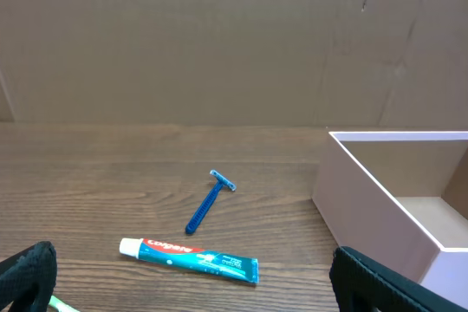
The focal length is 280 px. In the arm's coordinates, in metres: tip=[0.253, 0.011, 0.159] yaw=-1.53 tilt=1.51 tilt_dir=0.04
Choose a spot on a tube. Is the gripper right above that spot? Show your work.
Tube: pixel (207, 261)
Going straight down, the gripper lands: below the image
Gap right in the image ≈ 0.014 m
Gap up in the image ≈ 0.127 m
Image right, in the arm's axes = (cos(yaw), sin(yaw)) = (cos(-1.53), sin(-1.53)) = (0.041, -0.999)
Image up, in the arm's axes = (-sin(yaw), cos(yaw)) = (0.999, 0.041)
Move = gap right · image right + gap up · image up = 0.014 · (0.041, -0.999) + 0.127 · (0.999, 0.041) = (0.127, -0.009) m
Goal = tip + move = (0.253, 0.011) + (0.127, -0.009) = (0.380, 0.002) m
Distance to move = √(0.127² + (-0.009)²) = 0.127 m
Lined up (within 0.02 m)? 0.127 ≥ 0.02, so no
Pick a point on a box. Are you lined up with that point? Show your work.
Box: pixel (390, 220)
Going straight down, the gripper lands: below the image
Gap right in the image ≈ 0.162 m
Gap up in the image ≈ 0.108 m
Image right, in the arm's axes = (cos(yaw), sin(yaw)) = (cos(-1.53), sin(-1.53)) = (0.041, -0.999)
Image up, in the arm's axes = (-sin(yaw), cos(yaw)) = (0.999, 0.041)
Move = gap right · image right + gap up · image up = 0.162 · (0.041, -0.999) + 0.108 · (0.999, 0.041) = (0.115, -0.157) m
Goal = tip + move = (0.253, 0.011) + (0.115, -0.157) = (0.368, -0.146) m
Distance to move = √(0.115² + (-0.157)²) = 0.195 m
Lined up (within 0.02 m)? 0.195 ≥ 0.02, so no
